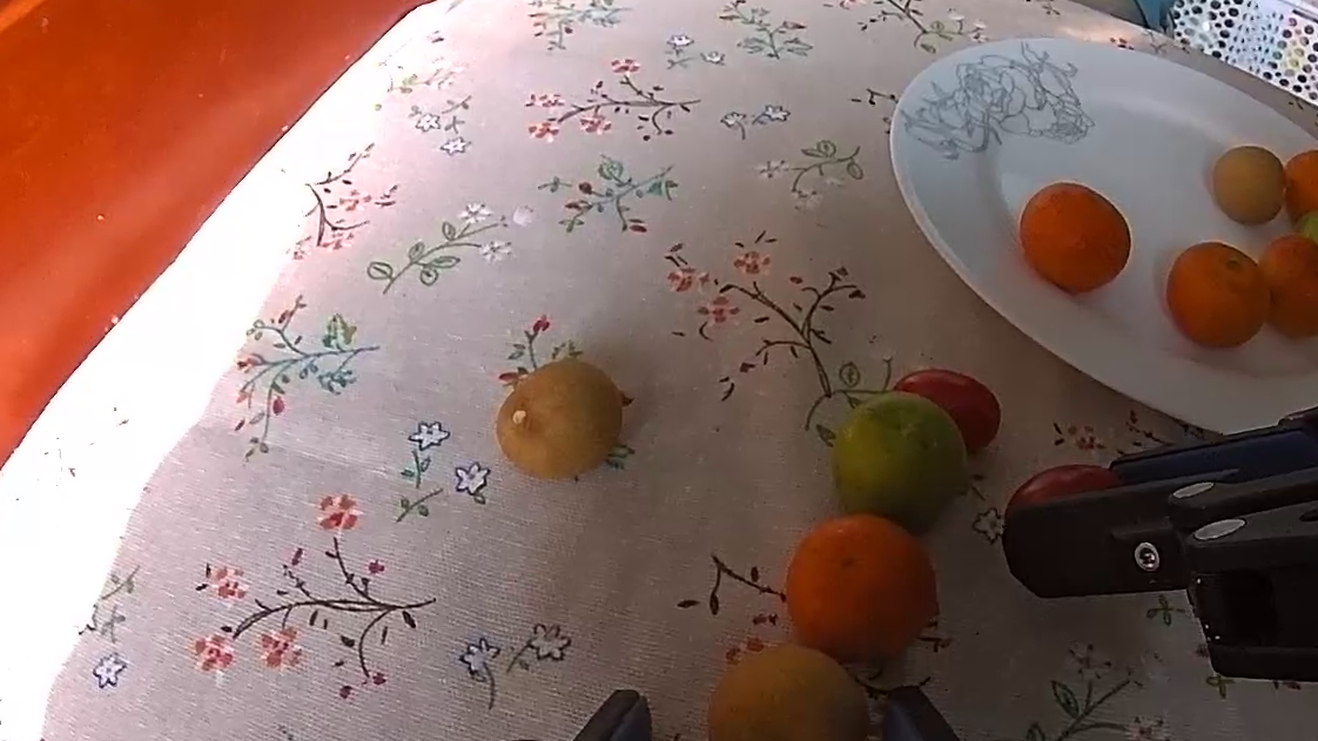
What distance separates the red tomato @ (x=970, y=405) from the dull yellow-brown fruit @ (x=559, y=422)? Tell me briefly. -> My estimate is 3.7 inches.
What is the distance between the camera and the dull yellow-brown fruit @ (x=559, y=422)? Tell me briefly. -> The camera is 7.2 inches from the dull yellow-brown fruit @ (x=559, y=422).
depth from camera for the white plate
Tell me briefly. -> Around 11.0 inches.
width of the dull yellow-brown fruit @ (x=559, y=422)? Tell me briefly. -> Just about 1.1 inches.
